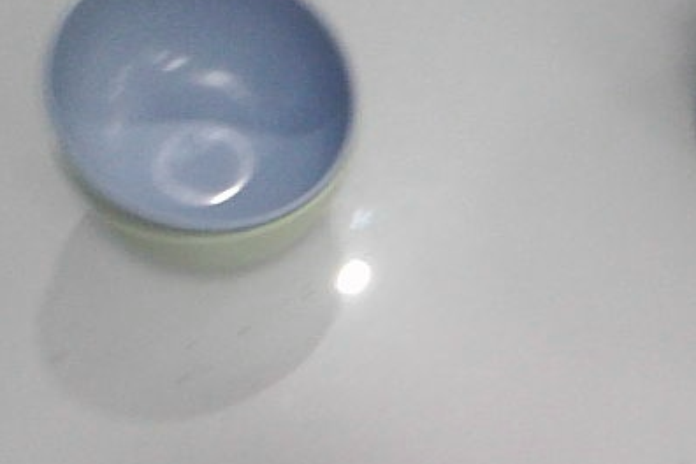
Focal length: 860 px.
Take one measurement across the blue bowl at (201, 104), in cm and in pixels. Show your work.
Physical span ≈ 13.3 cm
Edges: (46, 94), (352, 94)
Apparent span = 352 − 46 = 306 px
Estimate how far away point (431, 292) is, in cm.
43.1
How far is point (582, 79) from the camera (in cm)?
51.8
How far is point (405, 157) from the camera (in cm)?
47.3
